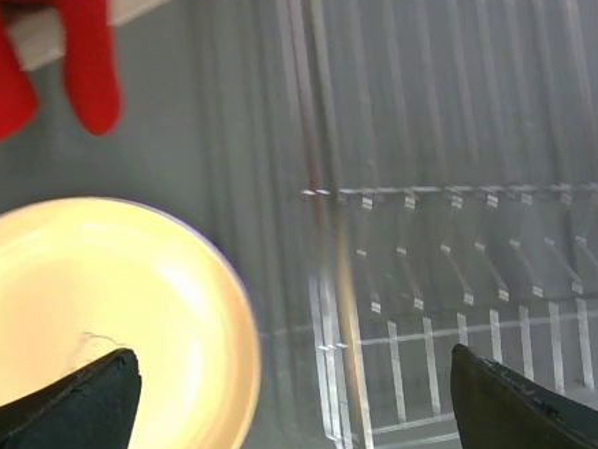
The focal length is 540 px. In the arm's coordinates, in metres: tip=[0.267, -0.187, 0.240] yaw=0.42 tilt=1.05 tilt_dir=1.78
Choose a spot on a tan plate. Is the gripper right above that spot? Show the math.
Tan plate: at (60, 282)
Spot straight below the gripper: (185, 364)
Error right in the picture: about -0.078 m
Error up in the picture: about 0.049 m
Picture right, in the arm's axes = (cos(yaw), sin(yaw)) = (cos(0.42), sin(0.42)) = (0.913, 0.408)
Picture up, in the arm's axes = (-sin(yaw), cos(yaw)) = (-0.408, 0.913)
Move = error right * picture right + error up * picture up = -0.078 * (0.913, 0.408) + 0.049 * (-0.408, 0.913) = (-0.091, 0.013) m
Target = tip + move = (0.267, -0.187) + (-0.091, 0.013) = (0.176, -0.174) m
Length of the move = sqrt((-0.091)^2 + 0.013^2) = 0.092 m
Lined up (within 0.02 m)? 0.092 >= 0.02, so no
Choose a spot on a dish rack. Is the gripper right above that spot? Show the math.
Dish rack: at (478, 208)
Spot straight below the gripper: (185, 364)
Error right in the picture: about 0.242 m
Error up in the picture: about 0.131 m
Picture right, in the arm's axes = (cos(yaw), sin(yaw)) = (cos(0.42), sin(0.42)) = (0.913, 0.408)
Picture up, in the arm's axes = (-sin(yaw), cos(yaw)) = (-0.408, 0.913)
Move = error right * picture right + error up * picture up = 0.242 * (0.913, 0.408) + 0.131 * (-0.408, 0.913) = (0.167, 0.218) m
Target = tip + move = (0.267, -0.187) + (0.167, 0.218) = (0.434, 0.031) m
Length of the move = sqrt(0.167^2 + 0.218^2) = 0.275 m
Lined up (within 0.02 m)? 0.275 >= 0.02, so no
